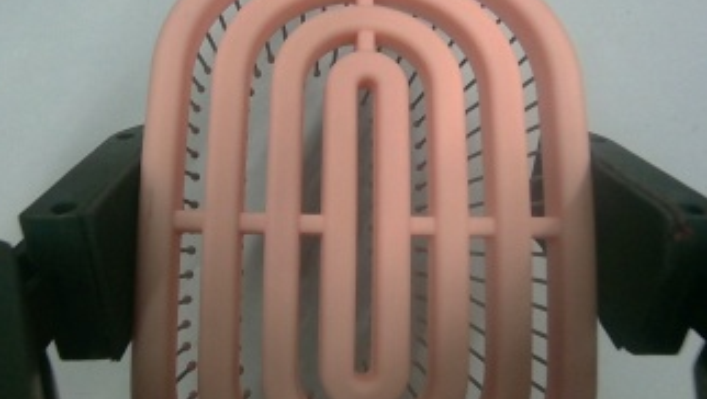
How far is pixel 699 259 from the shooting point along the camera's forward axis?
67 millimetres

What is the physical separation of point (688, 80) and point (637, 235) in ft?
0.314

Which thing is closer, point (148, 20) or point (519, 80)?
point (519, 80)

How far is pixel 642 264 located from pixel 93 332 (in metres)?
0.079

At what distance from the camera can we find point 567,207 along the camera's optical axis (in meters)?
0.082

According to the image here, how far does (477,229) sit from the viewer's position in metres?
0.077

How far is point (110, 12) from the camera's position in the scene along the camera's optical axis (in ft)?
0.440

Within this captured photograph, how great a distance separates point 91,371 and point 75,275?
7.8 centimetres

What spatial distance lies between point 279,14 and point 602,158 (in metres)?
0.060

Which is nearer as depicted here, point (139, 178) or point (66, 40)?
point (139, 178)

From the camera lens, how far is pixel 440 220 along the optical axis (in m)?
0.075

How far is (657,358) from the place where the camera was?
132 mm

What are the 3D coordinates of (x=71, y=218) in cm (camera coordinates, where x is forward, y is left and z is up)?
(6.2, 3.8, -0.2)

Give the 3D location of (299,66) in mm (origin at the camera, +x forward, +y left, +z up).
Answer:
(78, 9, 22)

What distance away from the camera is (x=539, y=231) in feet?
0.266

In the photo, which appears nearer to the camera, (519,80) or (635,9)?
(519,80)

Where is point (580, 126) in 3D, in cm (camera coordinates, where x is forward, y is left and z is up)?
(8.2, -3.9, 1.3)

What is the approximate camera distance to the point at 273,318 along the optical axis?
7.2 centimetres

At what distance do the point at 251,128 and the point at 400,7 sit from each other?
0.195ft

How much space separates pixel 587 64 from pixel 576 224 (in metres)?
0.078

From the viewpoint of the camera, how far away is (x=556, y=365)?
0.077m
